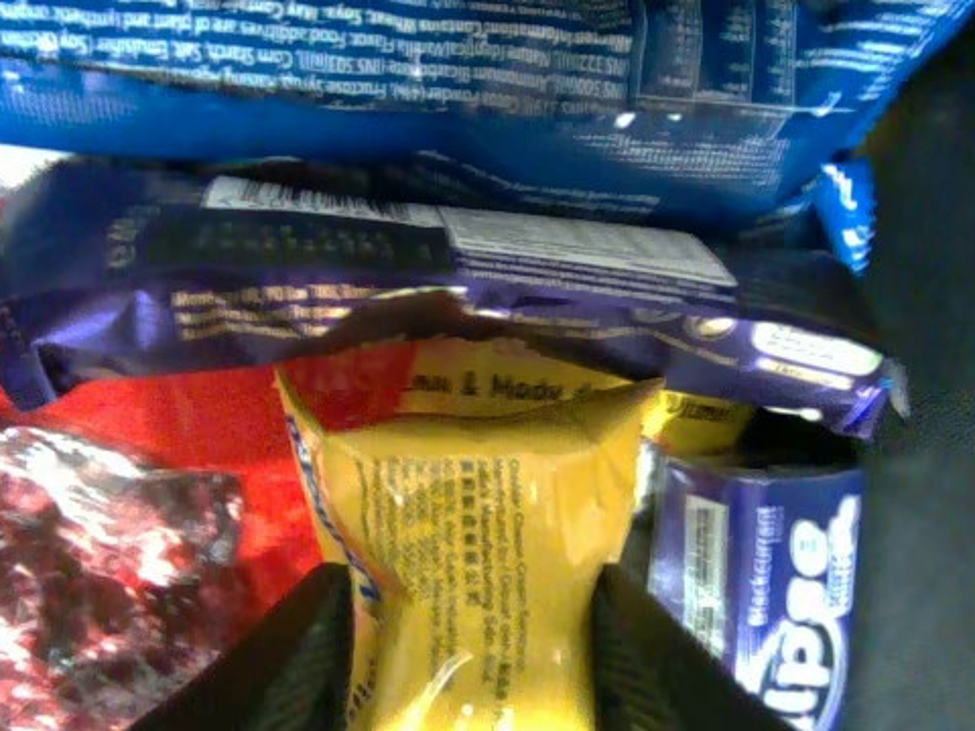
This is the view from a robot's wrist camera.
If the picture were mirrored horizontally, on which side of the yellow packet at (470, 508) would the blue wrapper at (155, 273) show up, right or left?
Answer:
right
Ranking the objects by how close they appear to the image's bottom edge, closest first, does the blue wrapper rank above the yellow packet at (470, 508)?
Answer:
no
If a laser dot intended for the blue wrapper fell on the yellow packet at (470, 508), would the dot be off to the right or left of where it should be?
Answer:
right
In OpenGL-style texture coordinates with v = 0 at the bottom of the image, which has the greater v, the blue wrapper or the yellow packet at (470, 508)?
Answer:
the blue wrapper
